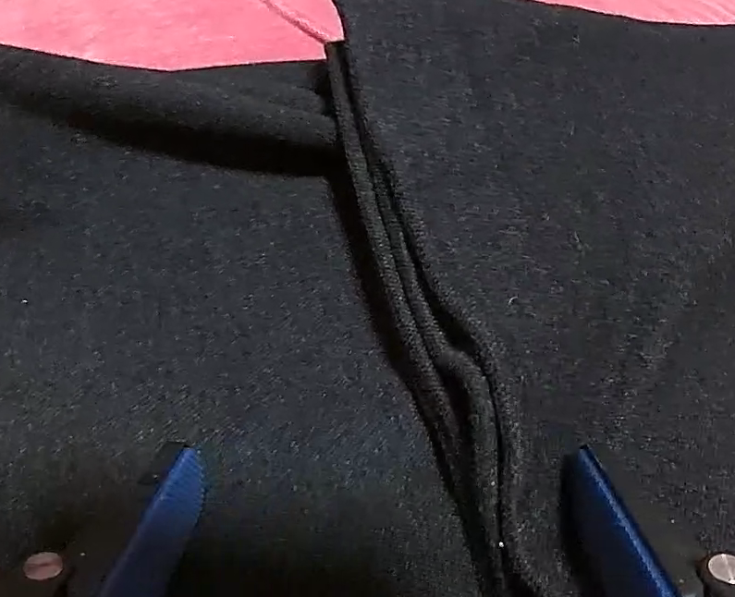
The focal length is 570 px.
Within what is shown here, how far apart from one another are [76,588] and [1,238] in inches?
4.83

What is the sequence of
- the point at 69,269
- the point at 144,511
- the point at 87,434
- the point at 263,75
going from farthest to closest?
the point at 263,75, the point at 69,269, the point at 87,434, the point at 144,511

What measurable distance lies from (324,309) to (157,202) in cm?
6.3

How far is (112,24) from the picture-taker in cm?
26.4

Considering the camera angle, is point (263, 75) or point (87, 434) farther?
point (263, 75)

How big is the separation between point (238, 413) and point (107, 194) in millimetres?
84

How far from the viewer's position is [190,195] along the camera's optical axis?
0.548ft

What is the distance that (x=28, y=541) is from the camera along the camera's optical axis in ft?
0.343

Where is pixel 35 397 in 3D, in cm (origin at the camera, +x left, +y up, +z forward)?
(8.5, -2.6, 12.7)

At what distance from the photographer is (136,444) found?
0.125 meters

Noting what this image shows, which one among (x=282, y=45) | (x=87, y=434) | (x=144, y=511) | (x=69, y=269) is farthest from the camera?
(x=282, y=45)

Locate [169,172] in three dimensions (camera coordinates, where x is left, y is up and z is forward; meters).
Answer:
(0.063, 0.040, 0.170)

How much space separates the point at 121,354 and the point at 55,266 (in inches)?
1.50

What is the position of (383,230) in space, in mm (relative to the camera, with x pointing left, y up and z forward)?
(-4, 19, 159)

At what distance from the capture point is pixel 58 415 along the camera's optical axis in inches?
4.93

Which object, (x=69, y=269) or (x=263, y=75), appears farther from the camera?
(x=263, y=75)

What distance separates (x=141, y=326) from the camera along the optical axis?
0.144 metres

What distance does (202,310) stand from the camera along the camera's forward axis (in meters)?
0.149

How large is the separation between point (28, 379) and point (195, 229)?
0.065m

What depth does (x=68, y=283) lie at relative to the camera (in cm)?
14.7

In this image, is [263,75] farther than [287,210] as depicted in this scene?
Yes

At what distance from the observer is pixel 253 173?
0.569 ft

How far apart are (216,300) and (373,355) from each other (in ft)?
0.148
